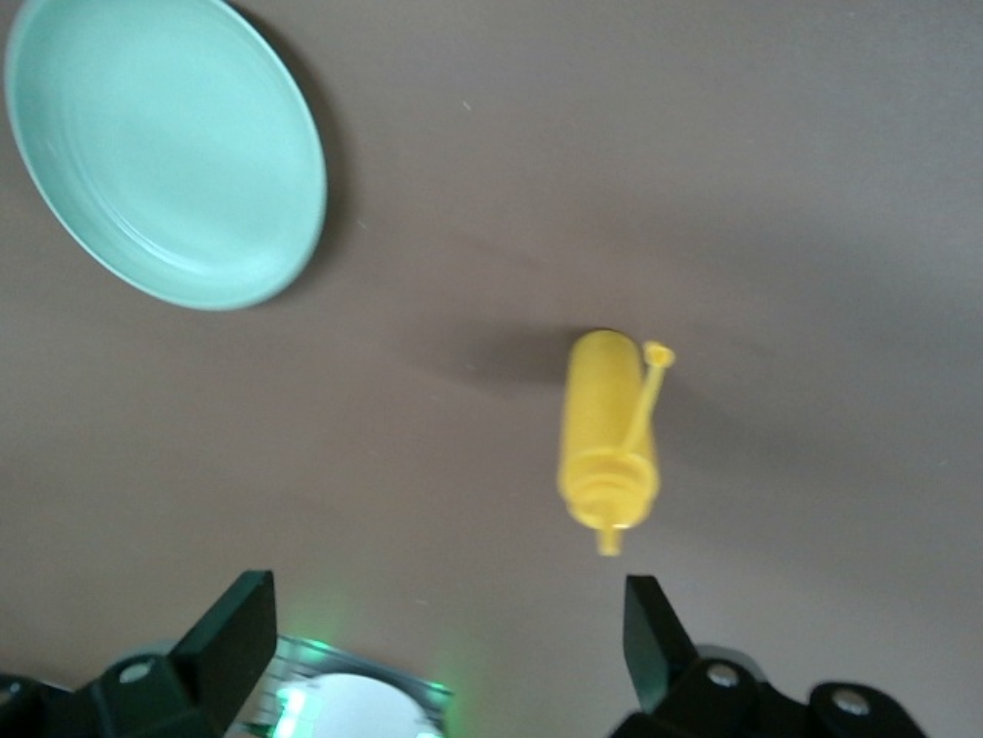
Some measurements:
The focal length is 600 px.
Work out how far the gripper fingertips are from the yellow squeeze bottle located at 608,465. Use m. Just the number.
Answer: 0.141
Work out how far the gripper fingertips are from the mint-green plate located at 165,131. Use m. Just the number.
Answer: 0.362
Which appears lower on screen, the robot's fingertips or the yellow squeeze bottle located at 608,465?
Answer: the robot's fingertips
